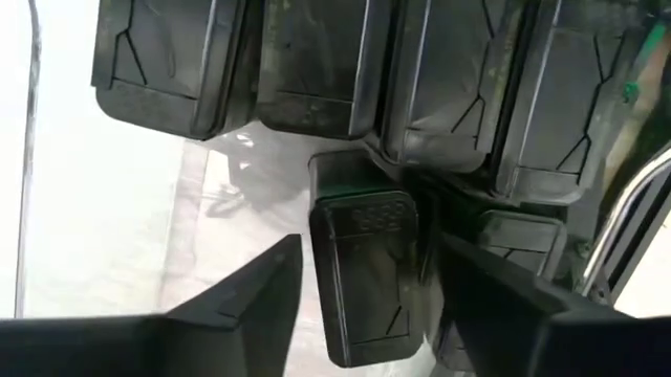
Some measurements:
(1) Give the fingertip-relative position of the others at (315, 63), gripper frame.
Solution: left 1.6 cm; up 5.6 cm; back 1.1 cm
